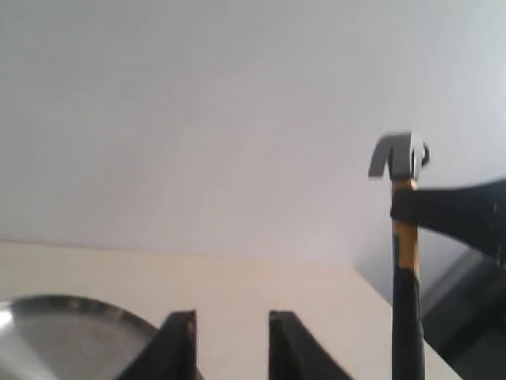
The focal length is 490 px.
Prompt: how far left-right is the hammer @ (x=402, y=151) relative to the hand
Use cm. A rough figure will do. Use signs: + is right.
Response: +12

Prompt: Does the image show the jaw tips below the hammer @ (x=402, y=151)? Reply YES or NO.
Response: YES

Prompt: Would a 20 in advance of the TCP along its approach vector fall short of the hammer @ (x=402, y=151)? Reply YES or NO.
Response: NO

